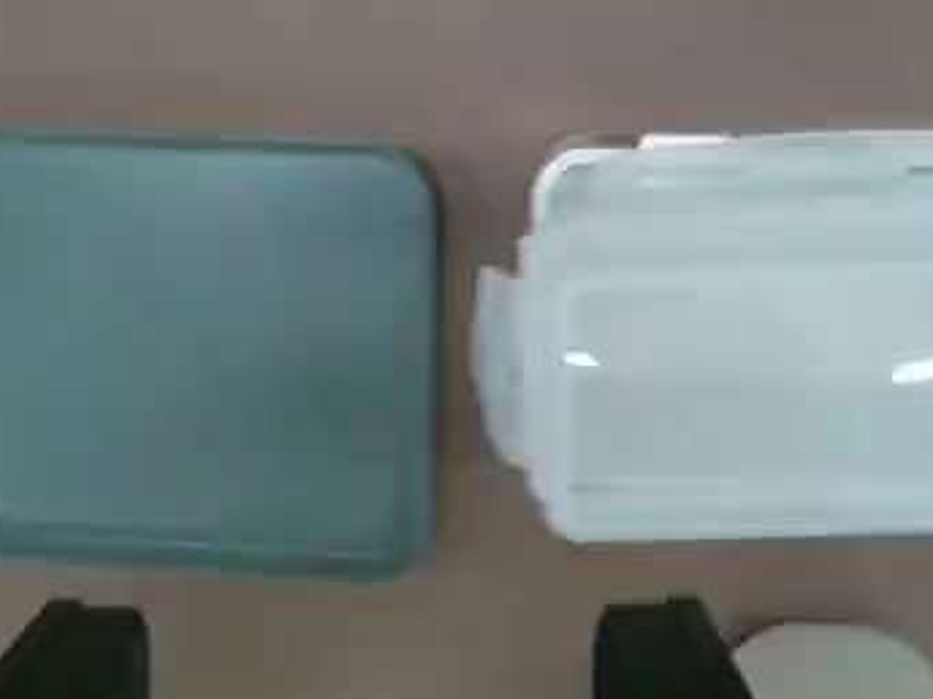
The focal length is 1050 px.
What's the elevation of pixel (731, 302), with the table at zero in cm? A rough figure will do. Its height is 15 centimetres.
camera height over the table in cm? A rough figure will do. It's 53 centimetres up.
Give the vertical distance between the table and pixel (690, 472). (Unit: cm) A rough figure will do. It's 11 centimetres up.
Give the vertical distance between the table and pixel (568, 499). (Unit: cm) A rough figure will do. Its height is 12 centimetres.
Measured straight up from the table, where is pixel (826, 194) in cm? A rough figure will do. Its height is 13 centimetres.
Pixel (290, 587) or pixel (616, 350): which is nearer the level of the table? It's pixel (290, 587).
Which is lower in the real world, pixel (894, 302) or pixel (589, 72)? Pixel (589, 72) is lower.
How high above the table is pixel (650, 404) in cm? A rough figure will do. Its height is 13 centimetres.
